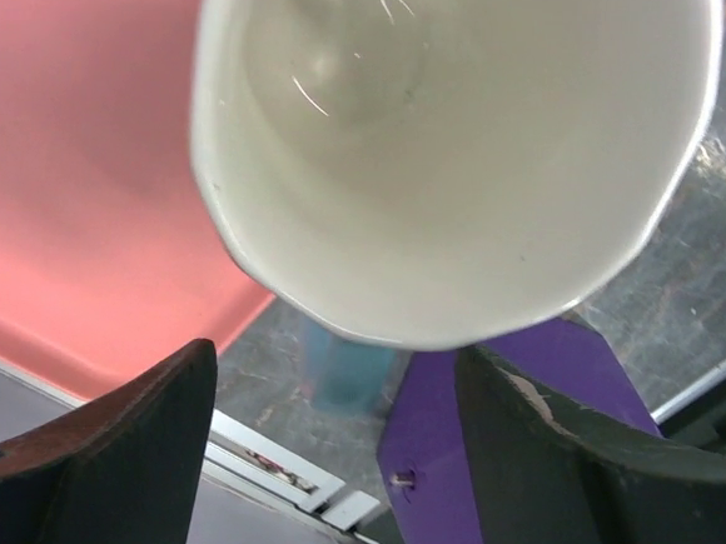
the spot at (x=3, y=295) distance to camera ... 201 millimetres
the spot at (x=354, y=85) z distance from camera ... 175 millimetres
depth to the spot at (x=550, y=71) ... 110 millimetres
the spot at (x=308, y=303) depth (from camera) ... 95 millimetres
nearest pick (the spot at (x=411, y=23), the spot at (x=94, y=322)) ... the spot at (x=411, y=23)
